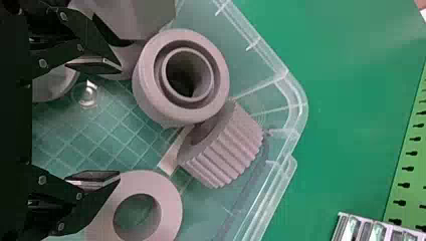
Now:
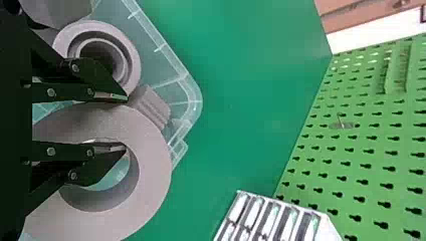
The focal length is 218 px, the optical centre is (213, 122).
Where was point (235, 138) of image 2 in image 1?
[328, 147]
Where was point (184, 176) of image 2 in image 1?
hidden
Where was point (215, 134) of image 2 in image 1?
[305, 144]
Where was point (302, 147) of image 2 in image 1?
[415, 153]
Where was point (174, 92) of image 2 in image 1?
[270, 97]
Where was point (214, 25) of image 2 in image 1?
[288, 21]
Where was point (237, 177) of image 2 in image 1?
[336, 195]
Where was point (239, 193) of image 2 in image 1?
[343, 216]
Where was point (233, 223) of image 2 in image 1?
out of view
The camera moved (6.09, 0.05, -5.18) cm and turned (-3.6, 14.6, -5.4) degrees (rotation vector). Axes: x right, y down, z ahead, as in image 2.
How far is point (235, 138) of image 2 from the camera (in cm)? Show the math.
Match in image 1: (328, 147)
Lens distortion: small
Without the rotation = (328, 147) rotated by (3.6, -14.6, 5.4) degrees = (262, 139)
Disparity in x = 262 − 235 = 27 px
Pixels from centre = 262 − 213 = 49 px
Depth = (focal length × move right − pixels from centre × move ahead) ÷ disparity = (218 × 6.09 − 49 × (-5.18)) ÷ 27 = (1327.62 − (-253.82)) ÷ 27 = 1581.44 ÷ 27 = 58.6 cm
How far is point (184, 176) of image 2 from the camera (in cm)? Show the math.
Match in image 1: hidden, so can't triangulate
Depth ≈ 46.6 cm
